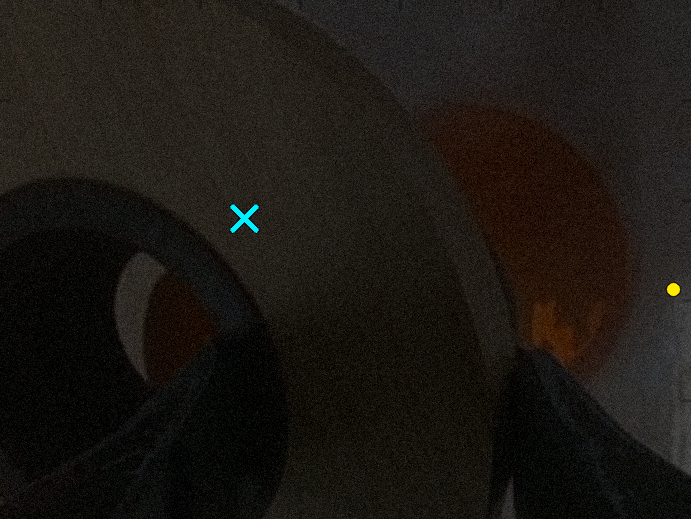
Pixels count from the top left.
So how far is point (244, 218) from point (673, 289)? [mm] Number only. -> 167
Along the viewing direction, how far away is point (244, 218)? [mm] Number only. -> 134
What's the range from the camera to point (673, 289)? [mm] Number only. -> 267
